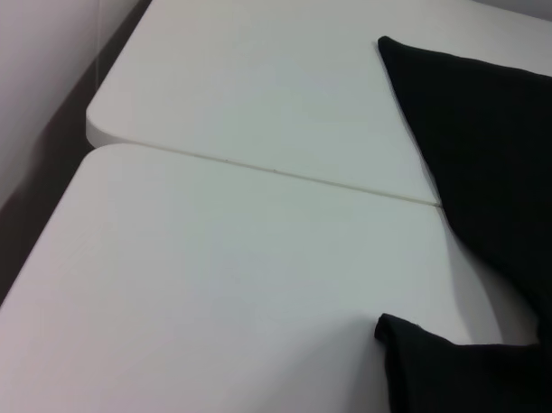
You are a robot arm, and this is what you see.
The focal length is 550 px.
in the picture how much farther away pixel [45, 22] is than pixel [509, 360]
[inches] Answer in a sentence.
From the viewpoint, pixel [45, 22] is farther than pixel [509, 360] by approximately 4.5 inches.
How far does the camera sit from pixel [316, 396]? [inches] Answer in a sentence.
From where the picture was taken, pixel [316, 396] is about 9.6 inches away.
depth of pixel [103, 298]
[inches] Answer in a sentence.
The camera is separated from pixel [103, 298] by 10.2 inches.
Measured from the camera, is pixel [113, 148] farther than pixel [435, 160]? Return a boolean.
false
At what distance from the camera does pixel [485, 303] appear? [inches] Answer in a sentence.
The distance between the lens and pixel [485, 303] is 12.6 inches.
